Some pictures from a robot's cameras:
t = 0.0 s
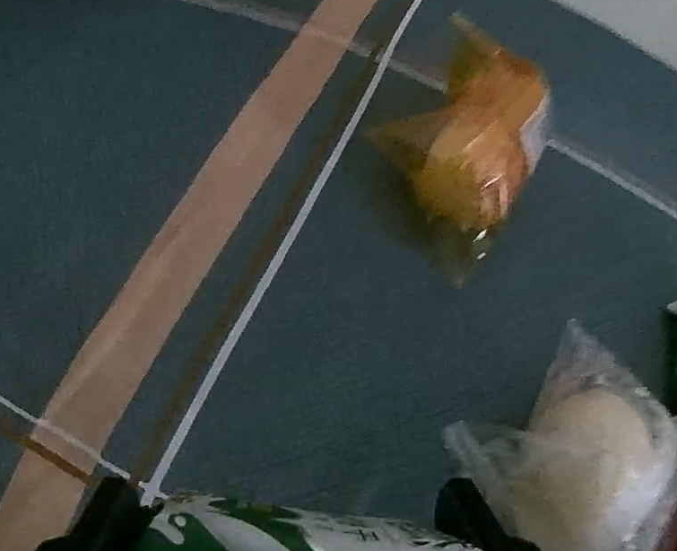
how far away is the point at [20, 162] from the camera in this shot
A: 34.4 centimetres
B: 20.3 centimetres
B
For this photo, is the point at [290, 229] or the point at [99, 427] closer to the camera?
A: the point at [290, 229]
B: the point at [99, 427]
B
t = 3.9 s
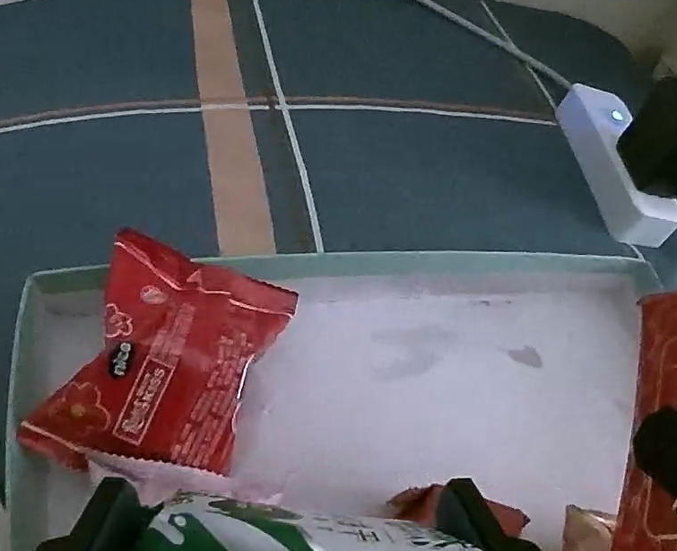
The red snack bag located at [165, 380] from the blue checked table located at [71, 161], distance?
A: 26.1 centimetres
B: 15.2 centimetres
B
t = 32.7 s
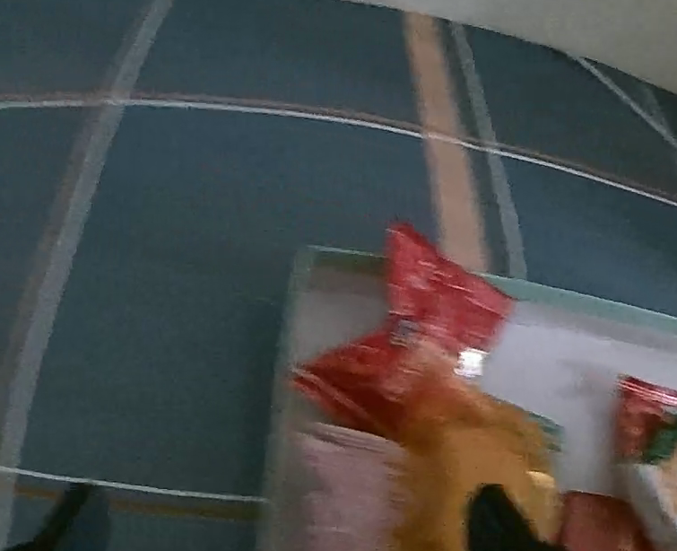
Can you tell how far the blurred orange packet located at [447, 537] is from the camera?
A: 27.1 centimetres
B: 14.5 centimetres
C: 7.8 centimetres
B
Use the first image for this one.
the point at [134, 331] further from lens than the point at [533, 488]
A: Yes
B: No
A
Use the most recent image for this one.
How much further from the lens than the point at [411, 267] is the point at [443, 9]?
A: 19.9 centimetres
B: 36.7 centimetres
A
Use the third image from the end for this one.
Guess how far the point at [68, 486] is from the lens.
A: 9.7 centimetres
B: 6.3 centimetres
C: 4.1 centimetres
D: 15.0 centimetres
D
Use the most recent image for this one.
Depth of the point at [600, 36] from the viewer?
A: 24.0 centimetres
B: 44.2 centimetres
B
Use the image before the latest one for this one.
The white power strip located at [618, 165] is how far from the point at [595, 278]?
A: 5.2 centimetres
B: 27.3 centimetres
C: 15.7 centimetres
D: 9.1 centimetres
D
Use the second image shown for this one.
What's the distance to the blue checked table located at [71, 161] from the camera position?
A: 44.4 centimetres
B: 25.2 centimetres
B
